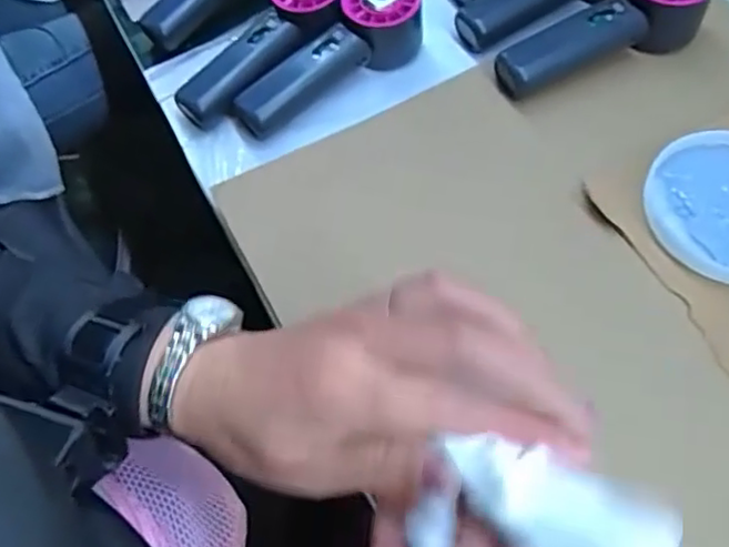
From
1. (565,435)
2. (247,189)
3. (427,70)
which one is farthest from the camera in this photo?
(427,70)

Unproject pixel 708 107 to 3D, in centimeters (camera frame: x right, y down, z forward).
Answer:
(23.5, -11.5, 47.9)

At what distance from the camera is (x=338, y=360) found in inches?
10.96

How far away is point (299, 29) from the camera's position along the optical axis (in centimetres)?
49.0

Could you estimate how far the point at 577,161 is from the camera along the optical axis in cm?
46.3

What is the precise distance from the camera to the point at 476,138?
0.479 meters

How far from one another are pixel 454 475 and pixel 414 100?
0.311m

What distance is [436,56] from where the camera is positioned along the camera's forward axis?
1.706 ft

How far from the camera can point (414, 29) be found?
523 millimetres

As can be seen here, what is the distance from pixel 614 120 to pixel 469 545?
0.316 metres

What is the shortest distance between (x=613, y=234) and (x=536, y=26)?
0.166 metres

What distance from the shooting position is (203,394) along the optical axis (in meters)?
0.314

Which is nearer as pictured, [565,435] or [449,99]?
[565,435]

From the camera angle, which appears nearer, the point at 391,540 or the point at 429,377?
the point at 429,377

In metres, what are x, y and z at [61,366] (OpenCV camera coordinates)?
(-0.149, 0.045, 0.340)

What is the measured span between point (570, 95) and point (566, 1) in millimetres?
74

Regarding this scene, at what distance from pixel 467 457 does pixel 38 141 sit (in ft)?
2.222

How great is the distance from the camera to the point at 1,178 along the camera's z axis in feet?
2.456

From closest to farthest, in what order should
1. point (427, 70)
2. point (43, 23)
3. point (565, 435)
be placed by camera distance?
1. point (565, 435)
2. point (427, 70)
3. point (43, 23)

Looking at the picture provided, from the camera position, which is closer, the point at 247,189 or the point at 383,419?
the point at 383,419

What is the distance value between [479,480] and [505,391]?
3.5 centimetres

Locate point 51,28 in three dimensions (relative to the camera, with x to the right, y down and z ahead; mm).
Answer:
(-359, -280, 747)

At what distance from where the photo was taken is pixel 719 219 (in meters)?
0.432
